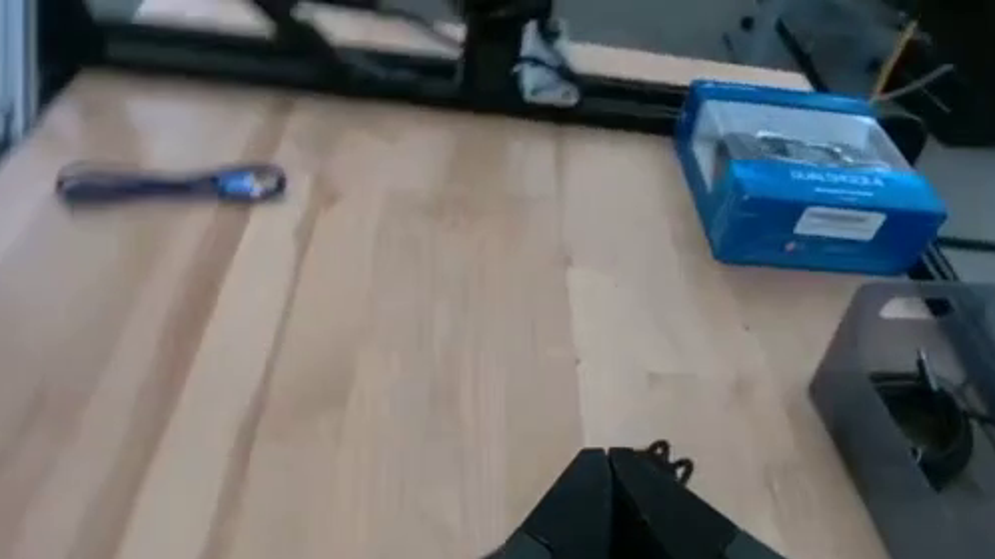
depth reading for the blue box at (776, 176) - 491 mm.
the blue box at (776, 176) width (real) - 202 mm.
